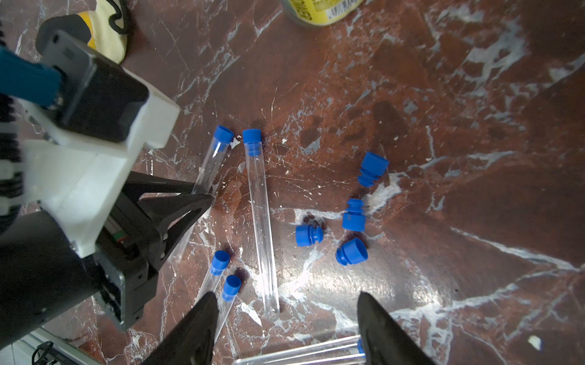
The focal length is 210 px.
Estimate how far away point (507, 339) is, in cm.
12.6
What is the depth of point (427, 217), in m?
0.138
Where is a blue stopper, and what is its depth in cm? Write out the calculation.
Location: (352, 254)
Endpoints: (336, 258), (365, 247)
Apparent size = √((365 − 336)² + (258 − 247)²) = 31 px
True size ≈ 2.3 cm
Distance from the camera = focal length × true size / apparent size = 210 × 2.3 / 31 = 15.6 cm
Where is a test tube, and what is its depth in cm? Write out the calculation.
Location: (253, 136)
Endpoints: (251, 129), (273, 321)
Apparent size = √((273 − 251)² + (321 − 129)²) = 193 px
True size ≈ 16.5 cm
Distance from the camera = focal length × true size / apparent size = 210 × 16.5 / 193 = 18.0 cm
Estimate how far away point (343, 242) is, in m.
0.162
